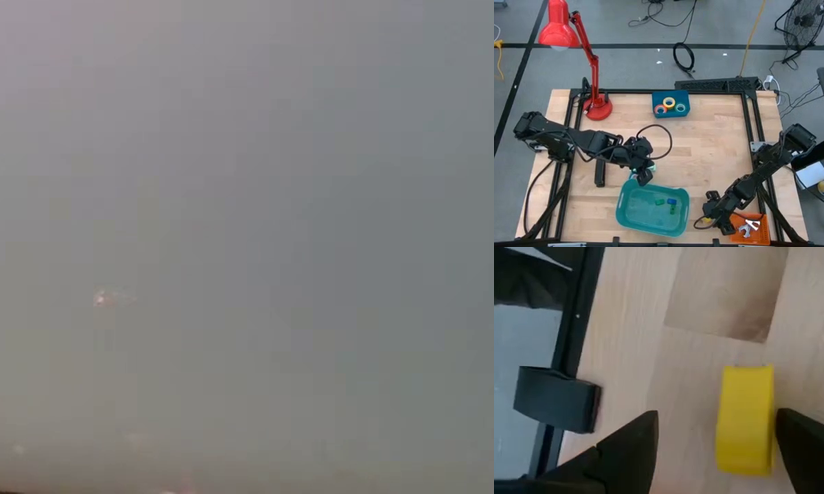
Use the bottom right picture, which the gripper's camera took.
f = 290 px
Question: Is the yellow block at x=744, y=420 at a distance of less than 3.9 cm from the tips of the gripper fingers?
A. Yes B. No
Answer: A. Yes

